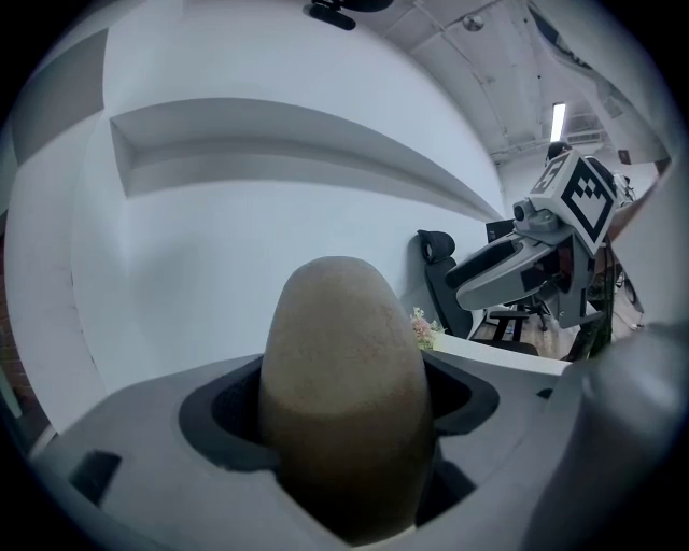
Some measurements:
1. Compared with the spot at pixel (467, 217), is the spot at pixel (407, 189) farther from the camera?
no
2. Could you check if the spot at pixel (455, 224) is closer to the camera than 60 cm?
no
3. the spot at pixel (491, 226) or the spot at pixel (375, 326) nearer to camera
the spot at pixel (375, 326)
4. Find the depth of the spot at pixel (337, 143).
about 49.1 cm
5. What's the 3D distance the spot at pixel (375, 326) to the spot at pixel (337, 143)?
about 64.7 cm
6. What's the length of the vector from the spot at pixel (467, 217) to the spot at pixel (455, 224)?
about 38.6 cm
